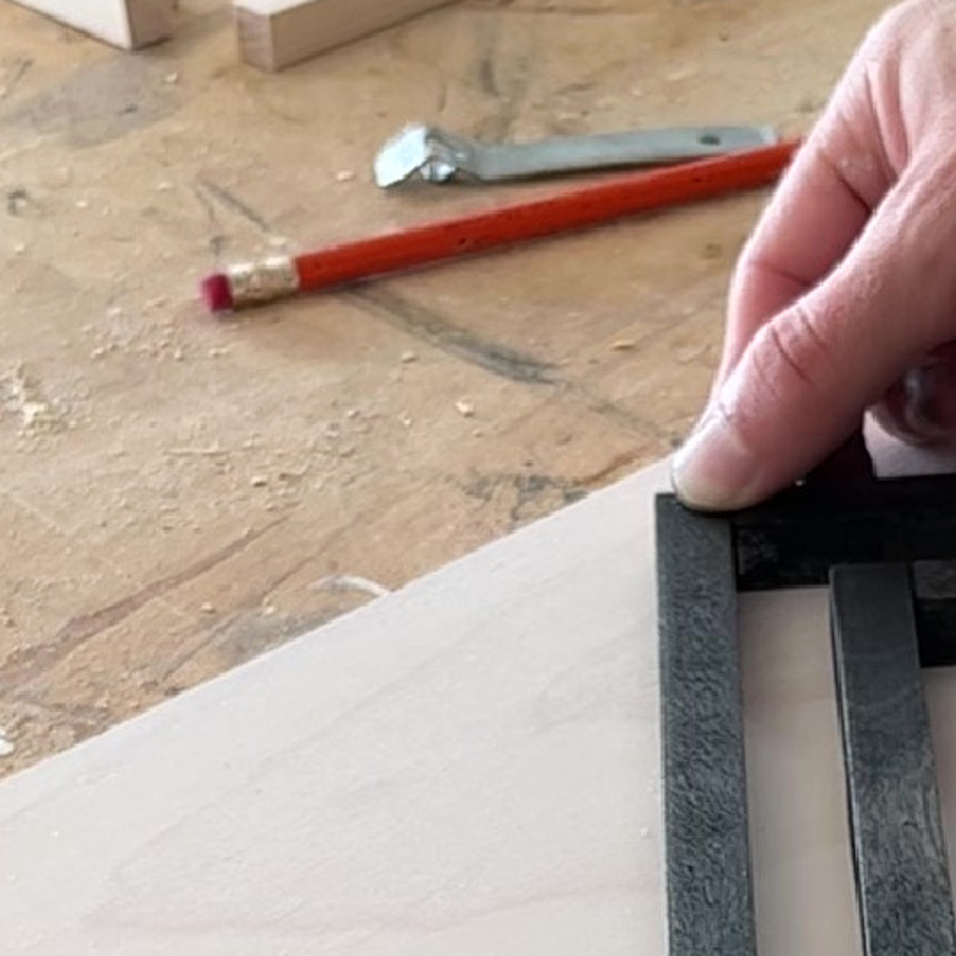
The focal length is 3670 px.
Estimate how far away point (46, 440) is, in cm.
78.0
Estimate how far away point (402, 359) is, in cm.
80.5
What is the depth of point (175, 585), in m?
0.74
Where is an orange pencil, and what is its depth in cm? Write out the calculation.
Position in the image: (493, 230)
Edges: (202, 297), (796, 149)
Size in the image = √((796 - 202)² + (297 - 149)²) = 612 px
Real size ≈ 13.9 cm
Depth = focal length · real size / size in the image = 3670 · 13.9 / 612 = 83.4 cm
